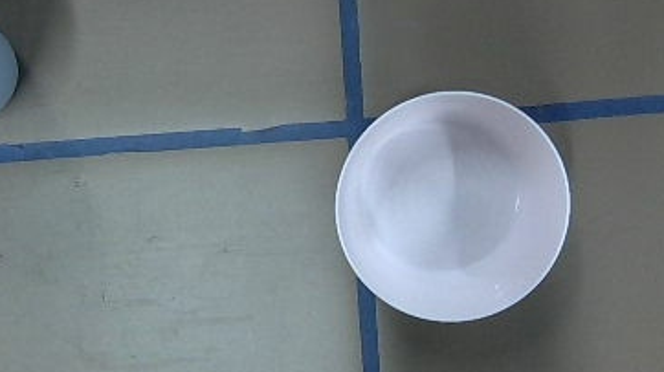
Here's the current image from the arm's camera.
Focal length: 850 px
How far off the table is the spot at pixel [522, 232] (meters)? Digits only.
0.016
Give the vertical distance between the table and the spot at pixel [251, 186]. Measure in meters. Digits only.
0.000
